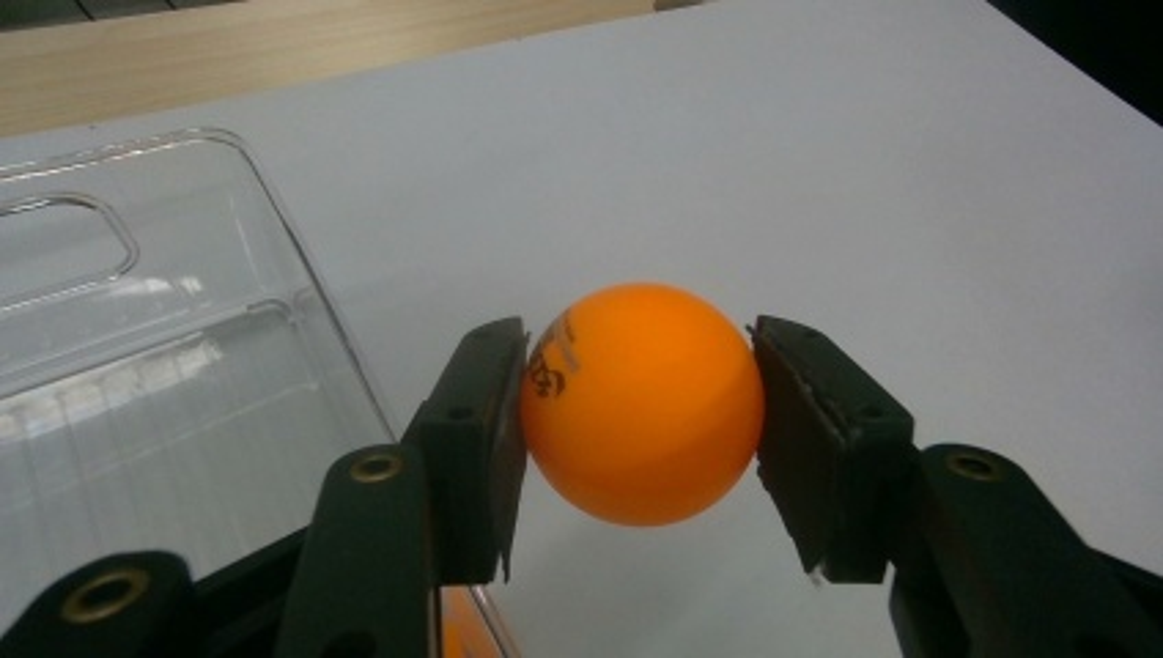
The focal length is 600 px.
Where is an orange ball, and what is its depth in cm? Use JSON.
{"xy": [640, 382], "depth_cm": 7.3}
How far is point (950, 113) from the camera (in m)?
0.379
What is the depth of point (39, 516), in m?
0.168
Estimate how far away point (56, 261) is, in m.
0.207
